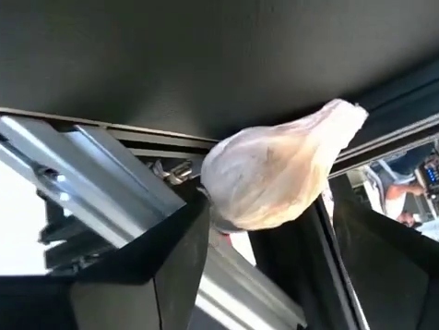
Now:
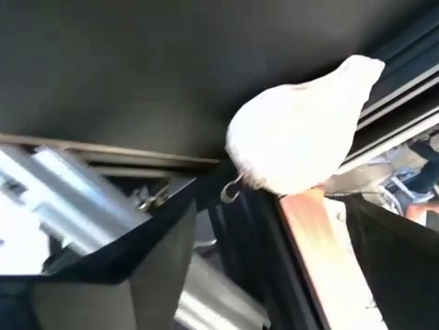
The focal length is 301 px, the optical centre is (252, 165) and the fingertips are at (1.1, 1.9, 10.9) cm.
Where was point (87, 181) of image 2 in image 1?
[120, 165]
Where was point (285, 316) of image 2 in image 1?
[324, 317]
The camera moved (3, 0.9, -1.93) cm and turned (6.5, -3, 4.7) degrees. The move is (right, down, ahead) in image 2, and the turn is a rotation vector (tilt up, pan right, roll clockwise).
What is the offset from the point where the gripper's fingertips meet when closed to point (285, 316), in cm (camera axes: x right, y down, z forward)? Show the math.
In image 1: (324, 317)
Lens distortion: small
Without the rotation = (324, 317) rotated by (-6.5, 3, -4.7) degrees = (361, 358)
Shift in x = 361 - 285 = 76 px
Pixels from centre = 361 - 252 = 109 px
Depth = (focal length * move right - pixels from centre * move ahead) / shift = (301 * 3 - 109 * (-1.93)) / 76 = (903 - (-210.37)) / 76 = 1113.37 / 76 = 14.6 cm
Right of the camera = (x - centre x) * depth / focal length = (285 - 252) * 14.6 / 301 = 1.6 cm
Down from the camera = (y - centre y) * depth / focal length = (316 - 165) * 14.6 / 301 = 7.3 cm
Offset = (right, down, depth) - fingertips = (1.6, 7.3, 14.6) - (1.1, 1.9, 10.9) = (0.5, 5.4, 3.7) cm
Between the fingers? no
